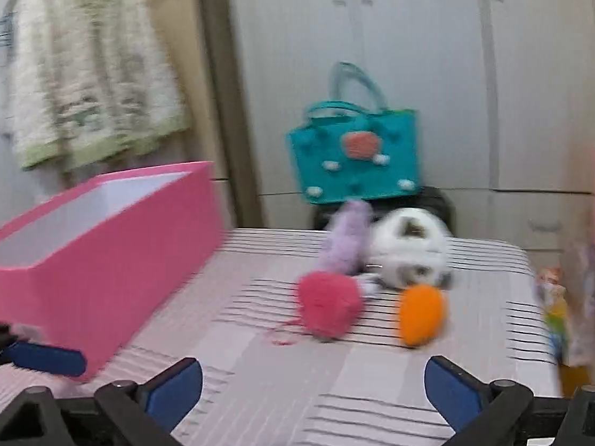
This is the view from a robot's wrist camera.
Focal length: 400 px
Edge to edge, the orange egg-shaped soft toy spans 36 mm.
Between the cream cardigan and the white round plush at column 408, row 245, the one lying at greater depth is the cream cardigan.
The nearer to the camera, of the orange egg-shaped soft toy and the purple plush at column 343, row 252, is the orange egg-shaped soft toy.
